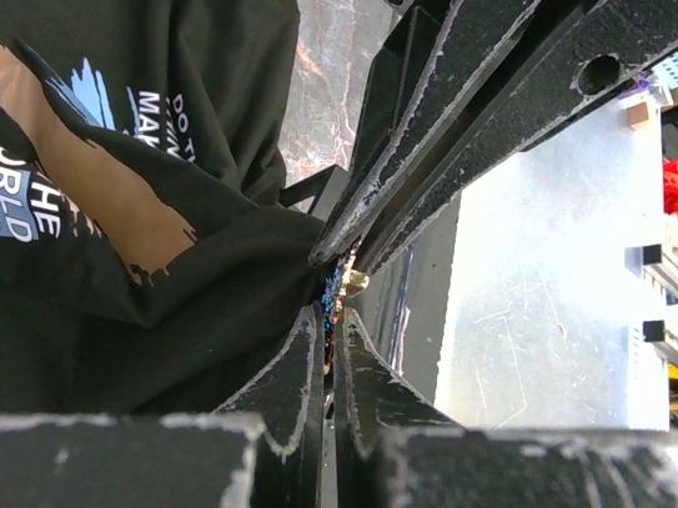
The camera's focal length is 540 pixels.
**Find the depth of point (11, 169). I need it in inches.**
Around 9.0 in.

**Could you estimate how far point (445, 252) is from the camera in inches?**
Around 18.6 in.

**What's the straight distance from point (11, 169) over to point (353, 91) in inches?**
Around 10.8 in.

